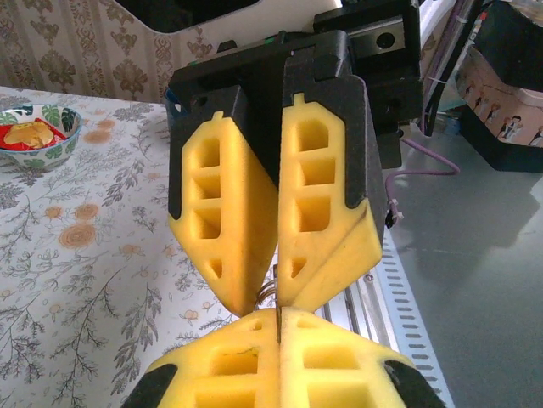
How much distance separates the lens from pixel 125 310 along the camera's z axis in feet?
1.11

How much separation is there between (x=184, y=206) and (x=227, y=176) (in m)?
0.02

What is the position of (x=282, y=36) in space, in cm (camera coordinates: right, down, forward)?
(0.3, -6.3, 12.3)

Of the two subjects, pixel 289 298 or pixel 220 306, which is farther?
pixel 220 306

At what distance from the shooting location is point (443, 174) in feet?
1.97

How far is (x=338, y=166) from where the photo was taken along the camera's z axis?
0.303 feet

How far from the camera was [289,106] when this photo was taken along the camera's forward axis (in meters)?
0.10

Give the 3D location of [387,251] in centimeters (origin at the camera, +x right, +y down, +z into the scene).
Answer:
(15.3, 6.3, 44.7)

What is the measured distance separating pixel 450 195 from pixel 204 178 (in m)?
0.55

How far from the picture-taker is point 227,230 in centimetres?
10.4

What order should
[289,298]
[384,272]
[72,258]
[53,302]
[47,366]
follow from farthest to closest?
[384,272] > [72,258] > [53,302] > [47,366] > [289,298]

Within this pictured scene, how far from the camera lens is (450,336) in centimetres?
36.8

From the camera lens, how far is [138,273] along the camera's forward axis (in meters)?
0.37

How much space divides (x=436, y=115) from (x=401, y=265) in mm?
423

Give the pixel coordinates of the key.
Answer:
(273, 297)

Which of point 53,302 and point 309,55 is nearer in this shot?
point 309,55

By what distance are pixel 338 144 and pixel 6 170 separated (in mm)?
540

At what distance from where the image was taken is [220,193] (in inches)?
4.50
